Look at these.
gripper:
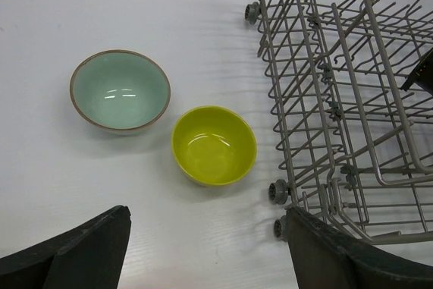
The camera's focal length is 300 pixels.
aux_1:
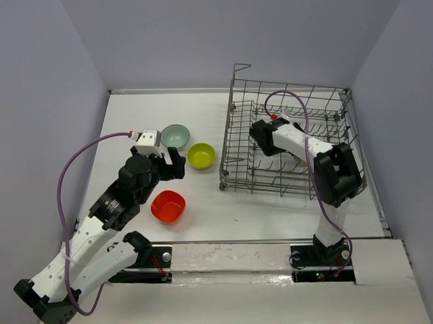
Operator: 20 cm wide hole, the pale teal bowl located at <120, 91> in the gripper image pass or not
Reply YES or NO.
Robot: YES
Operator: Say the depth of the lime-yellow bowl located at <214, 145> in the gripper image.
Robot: 43.0 cm
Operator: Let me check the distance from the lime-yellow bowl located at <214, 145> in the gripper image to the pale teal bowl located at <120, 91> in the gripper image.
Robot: 15.0 cm
